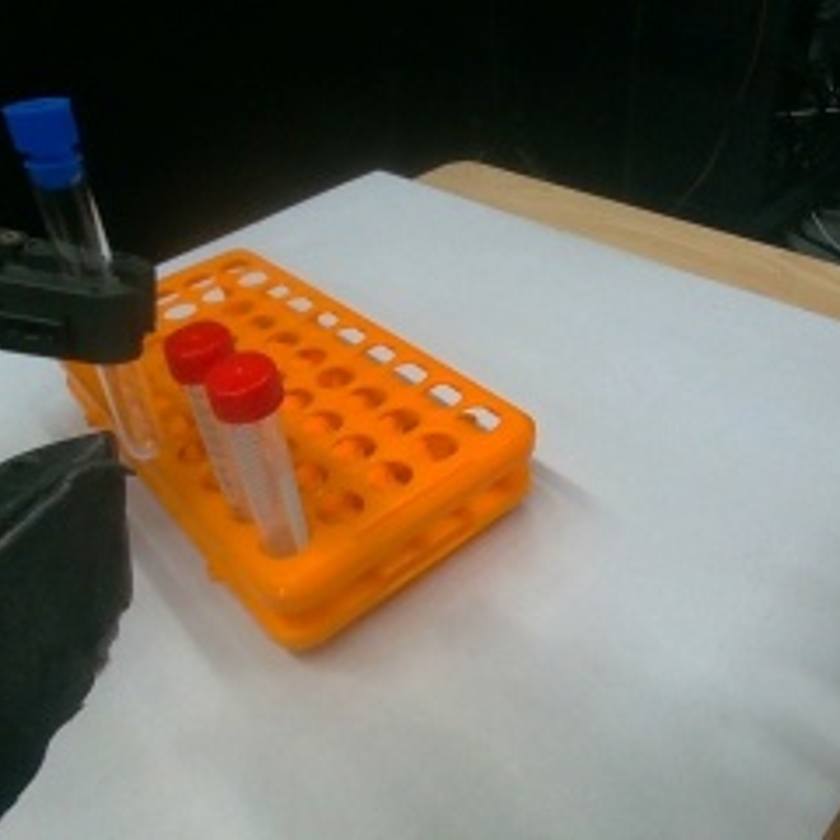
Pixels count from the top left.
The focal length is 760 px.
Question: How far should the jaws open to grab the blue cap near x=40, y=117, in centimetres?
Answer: Close to 1.6 centimetres.

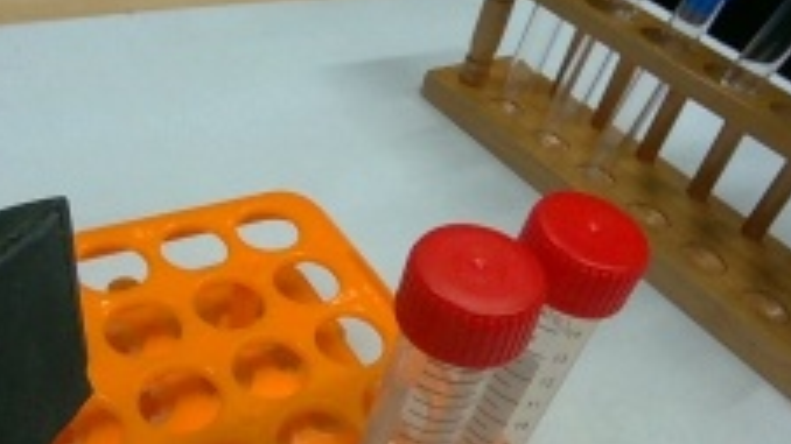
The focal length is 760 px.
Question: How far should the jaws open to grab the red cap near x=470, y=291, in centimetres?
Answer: Close to 2.0 centimetres.

